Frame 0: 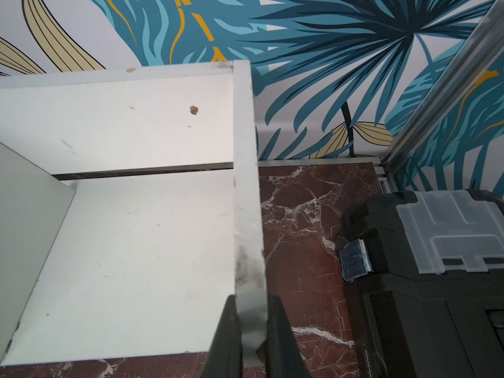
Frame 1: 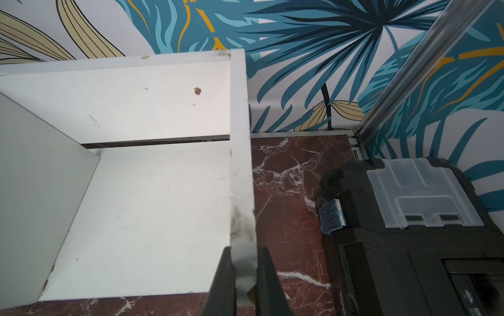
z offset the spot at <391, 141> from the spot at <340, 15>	151 millimeters
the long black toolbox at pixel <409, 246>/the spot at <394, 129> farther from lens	the spot at <394, 129>
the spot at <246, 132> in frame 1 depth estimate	95 millimeters
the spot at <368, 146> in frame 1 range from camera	537 millimeters
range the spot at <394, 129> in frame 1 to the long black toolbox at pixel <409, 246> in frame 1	324 millimeters
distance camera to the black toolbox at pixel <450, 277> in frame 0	234 millimeters
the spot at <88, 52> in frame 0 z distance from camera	342 millimeters
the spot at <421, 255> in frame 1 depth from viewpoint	223 millimeters
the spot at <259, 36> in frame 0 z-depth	324 millimeters
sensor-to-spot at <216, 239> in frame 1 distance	174 millimeters
